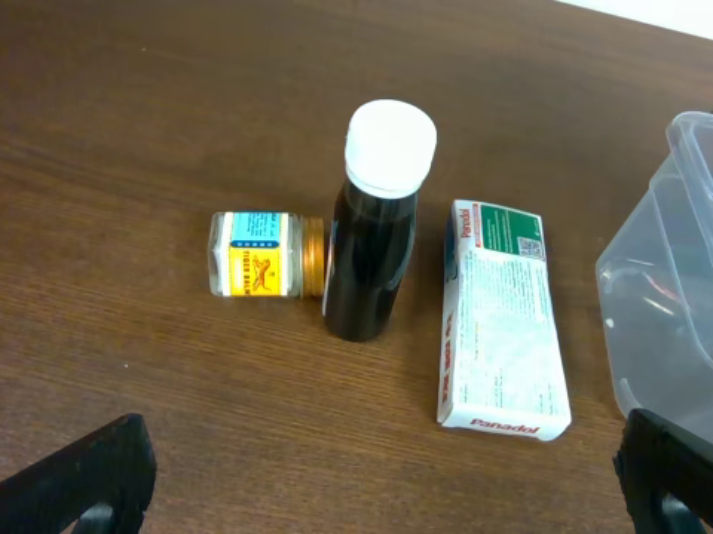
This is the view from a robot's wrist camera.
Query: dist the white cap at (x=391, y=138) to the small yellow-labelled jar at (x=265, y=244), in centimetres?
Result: 8.2 centimetres.
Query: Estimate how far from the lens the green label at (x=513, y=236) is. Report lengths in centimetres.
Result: 25.6 centimetres.
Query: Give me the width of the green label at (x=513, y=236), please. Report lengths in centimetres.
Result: 3.3 centimetres.
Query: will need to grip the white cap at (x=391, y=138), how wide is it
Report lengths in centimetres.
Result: 2.9 centimetres.
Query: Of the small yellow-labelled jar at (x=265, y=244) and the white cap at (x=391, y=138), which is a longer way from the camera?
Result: The small yellow-labelled jar.
